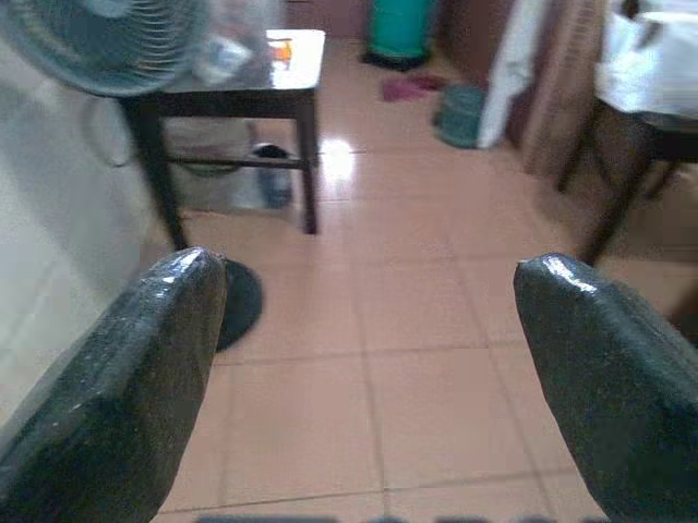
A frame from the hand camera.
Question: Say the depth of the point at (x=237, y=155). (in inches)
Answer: approx. 44.3 in

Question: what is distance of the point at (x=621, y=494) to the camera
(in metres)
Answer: approx. 0.069 m

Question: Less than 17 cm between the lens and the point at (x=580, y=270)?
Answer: yes

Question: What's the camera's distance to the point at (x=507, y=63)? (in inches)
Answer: approx. 52.1 in

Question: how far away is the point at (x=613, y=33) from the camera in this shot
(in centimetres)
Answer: approx. 95.6 cm

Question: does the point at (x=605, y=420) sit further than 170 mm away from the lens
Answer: no

